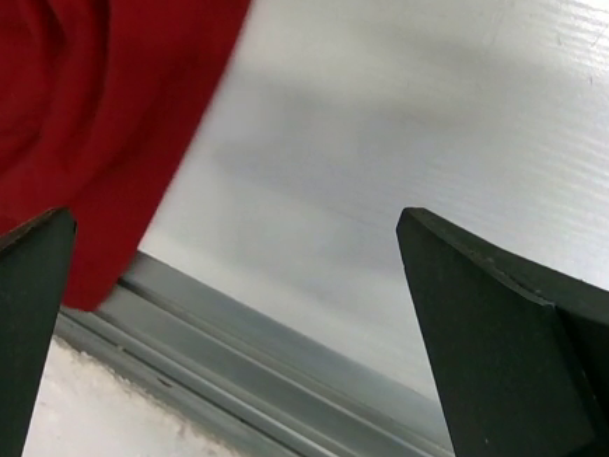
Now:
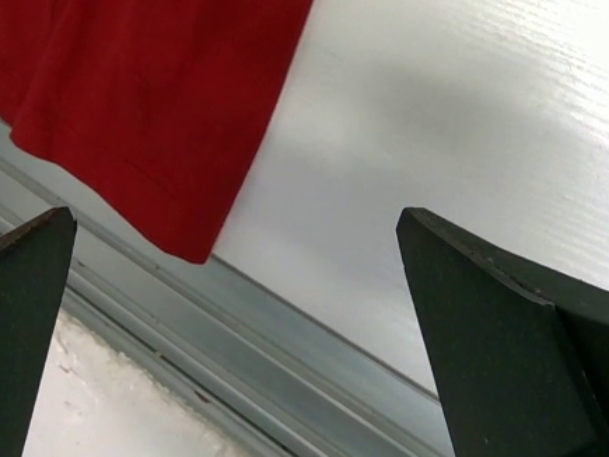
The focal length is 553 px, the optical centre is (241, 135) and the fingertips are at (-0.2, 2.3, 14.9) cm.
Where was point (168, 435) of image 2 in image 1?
[133, 422]
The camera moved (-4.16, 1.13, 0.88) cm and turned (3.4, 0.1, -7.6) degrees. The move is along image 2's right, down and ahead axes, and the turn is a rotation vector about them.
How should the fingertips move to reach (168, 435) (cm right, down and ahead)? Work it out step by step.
In image 1: (133, 422)
Lens distortion: small
Corrected for the turn = (133, 422) rotated by (-3.4, -0.1, 7.6) degrees = (88, 447)
Disparity in x = 88 − 168 = -80 px
Pixels from centre = 88 − 241 = -153 px
Depth = (focal length × move right − pixels from centre × move ahead) / disparity = (553 × (-4.16) − (-153) × 0.88) / (-80) = (-2300.48 − (-134.64)) / (-80) = -2165.84 / (-80) = 27.1 cm
Right of the camera ≈ -3.6 cm
Down from the camera ≈ 14.9 cm
Offset = (right, down, depth) − fingertips = (-3.6, 14.9, 27.1) − (-0.2, 2.3, 14.9) = (-3.4, 12.6, 12.2) cm
Between the fingers? no
